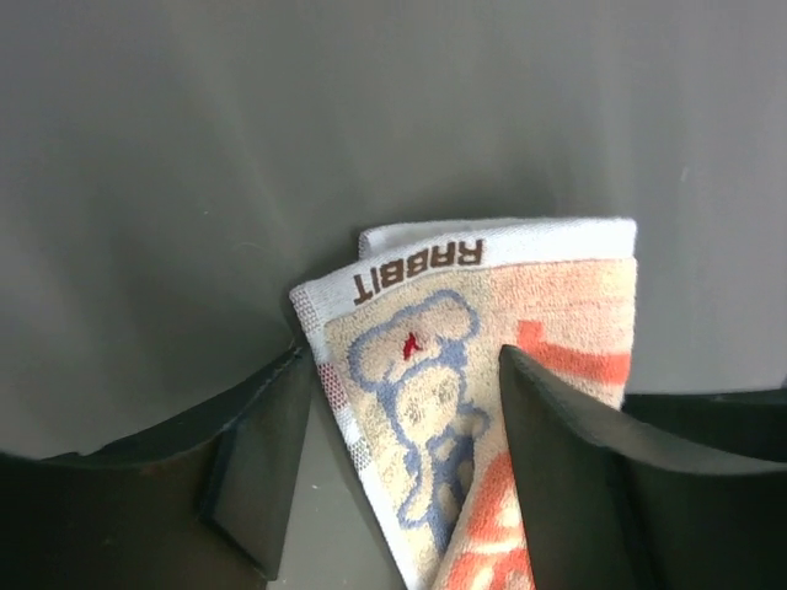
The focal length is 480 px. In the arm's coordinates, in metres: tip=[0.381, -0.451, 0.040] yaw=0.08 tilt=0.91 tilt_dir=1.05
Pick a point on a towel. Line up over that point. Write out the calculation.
Towel: pixel (408, 326)
Where the gripper would land: (384, 350)
Gap right in the image ≈ 0.009 m
Gap up in the image ≈ 0.007 m
Image right, in the arm's axes = (cos(yaw), sin(yaw)) = (cos(0.08), sin(0.08)) = (0.997, 0.080)
Image up, in the arm's axes = (-sin(yaw), cos(yaw)) = (-0.080, 0.997)
Move = gap right × image right + gap up × image up = 0.009 × (0.997, 0.080) + 0.007 × (-0.080, 0.997) = (0.008, 0.008) m
Goal = tip + move = (0.381, -0.451) + (0.008, 0.008) = (0.389, -0.443) m
Distance to move = √(0.008² + 0.008²) = 0.011 m
Lined up before the move (within 0.02 m)? 0.011 < 0.02, so yes
